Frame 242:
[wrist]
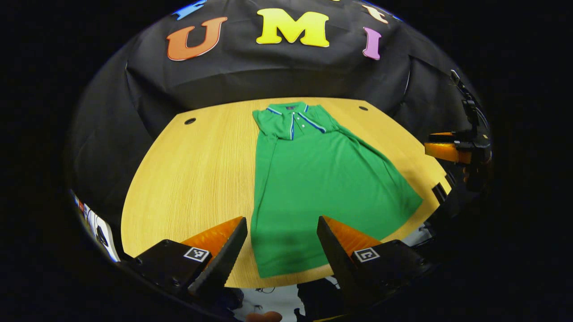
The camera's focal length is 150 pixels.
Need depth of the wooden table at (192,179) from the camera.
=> 27.9 centimetres.
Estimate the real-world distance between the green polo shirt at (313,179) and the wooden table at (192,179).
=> 27.2 centimetres.
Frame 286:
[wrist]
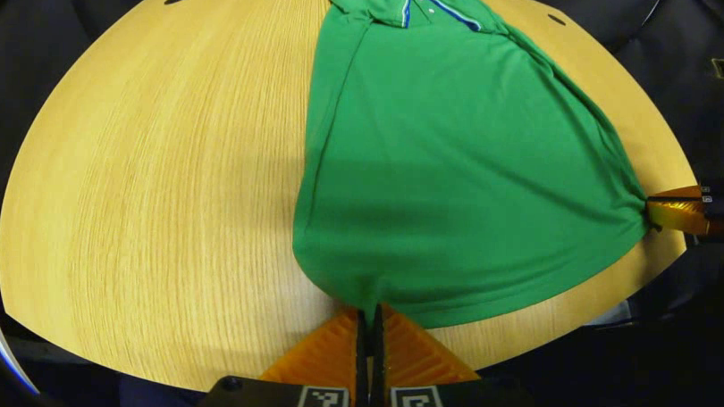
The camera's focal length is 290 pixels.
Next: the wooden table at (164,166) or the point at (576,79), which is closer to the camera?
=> The wooden table at (164,166).
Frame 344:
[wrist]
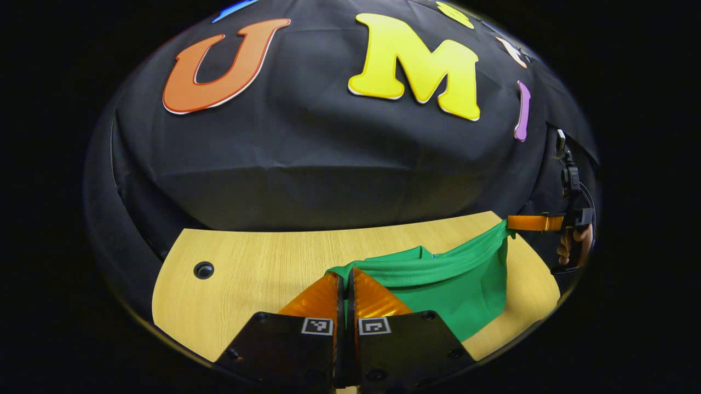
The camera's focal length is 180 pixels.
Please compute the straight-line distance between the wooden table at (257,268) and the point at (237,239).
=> 10.7 centimetres.
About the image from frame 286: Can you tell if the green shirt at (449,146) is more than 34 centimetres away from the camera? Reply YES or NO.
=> NO.
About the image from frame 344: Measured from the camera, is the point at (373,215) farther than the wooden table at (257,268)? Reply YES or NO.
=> YES.
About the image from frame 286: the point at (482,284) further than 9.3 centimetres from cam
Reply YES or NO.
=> YES.
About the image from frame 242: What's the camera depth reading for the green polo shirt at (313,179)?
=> 29.0 centimetres.
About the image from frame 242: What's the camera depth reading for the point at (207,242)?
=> 8.6 centimetres.
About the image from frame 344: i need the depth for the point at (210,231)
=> 34.1 centimetres.
